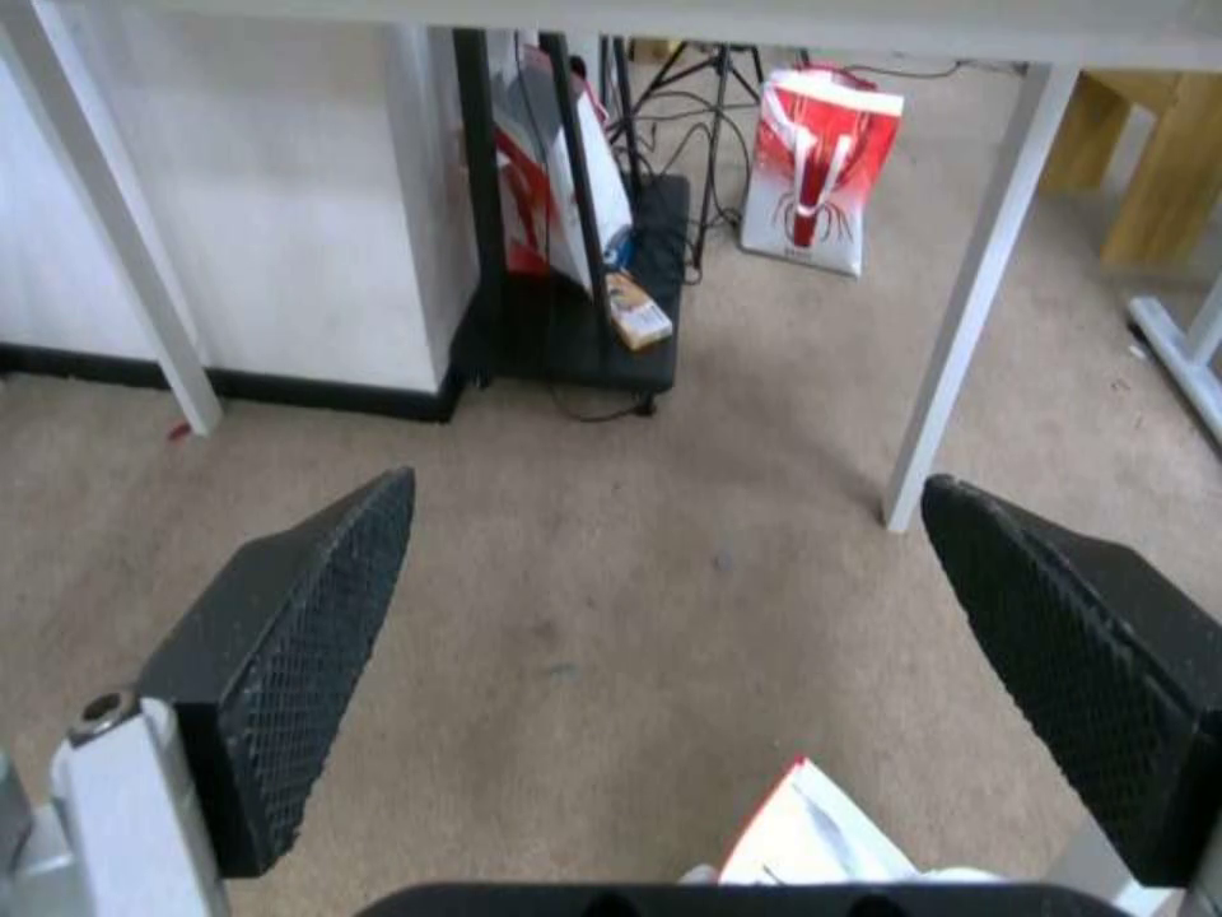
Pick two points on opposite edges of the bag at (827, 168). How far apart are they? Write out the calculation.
Actual size ≈ 26.4 cm
Endpoints: (755, 150), (874, 180)
Size in pixels = sqrt((874 - 755)^2 + (180 - 150)^2) = 123 px
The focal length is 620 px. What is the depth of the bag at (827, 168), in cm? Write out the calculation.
Distance from the camera = focal length * actual size / size in pixels = 620 * 26.4 / 123 = 133.1 cm
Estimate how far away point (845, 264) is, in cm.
145.3
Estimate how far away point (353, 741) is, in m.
0.769
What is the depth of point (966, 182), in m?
1.810
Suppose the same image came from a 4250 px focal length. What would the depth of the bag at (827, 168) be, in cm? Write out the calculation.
Distance from the camera = focal length * actual size / size in pixels = 4250 * 26.4 / 123 = 912.2 cm
